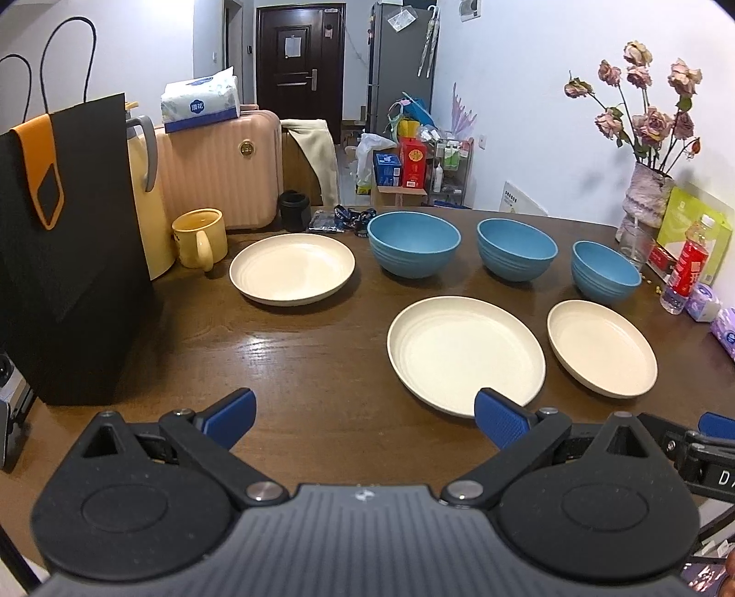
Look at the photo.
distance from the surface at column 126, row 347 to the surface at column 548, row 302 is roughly 66 centimetres
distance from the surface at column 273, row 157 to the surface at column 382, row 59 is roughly 273 centimetres
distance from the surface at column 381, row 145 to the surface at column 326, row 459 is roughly 235 centimetres
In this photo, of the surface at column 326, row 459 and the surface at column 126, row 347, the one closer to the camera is the surface at column 326, row 459.
